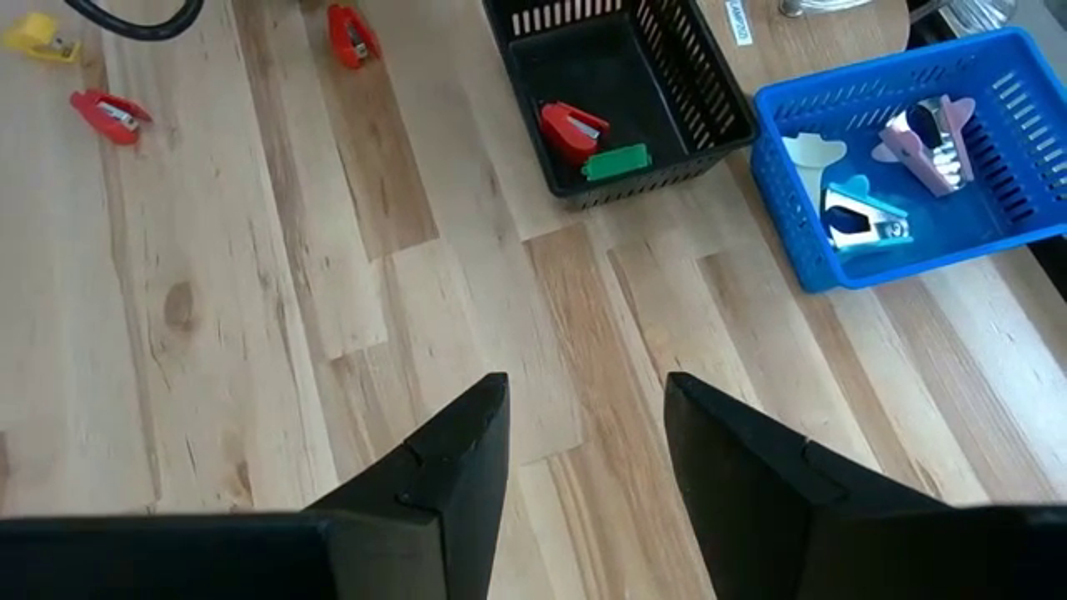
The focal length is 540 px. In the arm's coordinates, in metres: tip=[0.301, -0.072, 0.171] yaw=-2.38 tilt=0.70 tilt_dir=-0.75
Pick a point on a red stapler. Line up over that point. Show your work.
Red stapler: at (572, 124)
Spot straight below the gripper: (581, 453)
Error right in the picture ≈ -0.003 m
Error up in the picture ≈ 0.185 m
Picture right, in the arm's axes = (cos(yaw), sin(yaw)) = (cos(-2.38), sin(-2.38)) = (-0.724, -0.690)
Picture up, in the arm's axes = (-sin(yaw), cos(yaw)) = (0.690, -0.724)
Move = error right · picture right + error up · picture up = -0.003 · (-0.724, -0.690) + 0.185 · (0.690, -0.724) = (0.130, -0.132) m
New position = tip + move = (0.301, -0.072) + (0.130, -0.132) = (0.431, -0.204) m
Distance to move = √(0.130² + (-0.132)²) = 0.185 m
Already lined up (within 0.02 m)? 0.185 ≥ 0.02, so no
